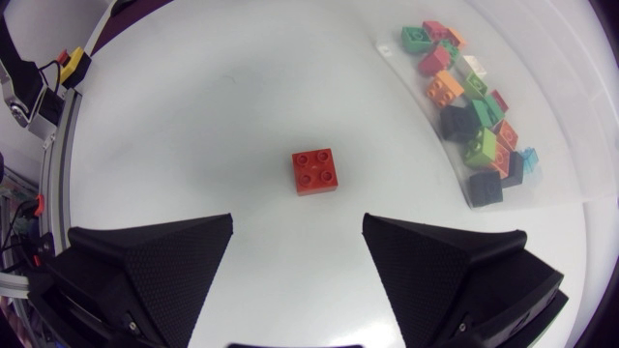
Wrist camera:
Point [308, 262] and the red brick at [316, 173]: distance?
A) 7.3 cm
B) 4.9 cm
A) 7.3 cm
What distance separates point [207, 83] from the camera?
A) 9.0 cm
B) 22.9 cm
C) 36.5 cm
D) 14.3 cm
B) 22.9 cm
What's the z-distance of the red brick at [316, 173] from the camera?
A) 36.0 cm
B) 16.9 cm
B) 16.9 cm
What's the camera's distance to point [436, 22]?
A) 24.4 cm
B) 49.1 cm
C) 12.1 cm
C) 12.1 cm
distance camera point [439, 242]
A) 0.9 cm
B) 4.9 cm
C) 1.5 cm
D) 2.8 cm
B) 4.9 cm
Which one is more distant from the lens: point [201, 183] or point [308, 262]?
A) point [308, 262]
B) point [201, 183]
B) point [201, 183]
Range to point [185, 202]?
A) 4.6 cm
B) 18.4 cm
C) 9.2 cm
B) 18.4 cm
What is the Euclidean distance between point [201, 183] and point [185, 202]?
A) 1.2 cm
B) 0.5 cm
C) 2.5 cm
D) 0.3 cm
C) 2.5 cm
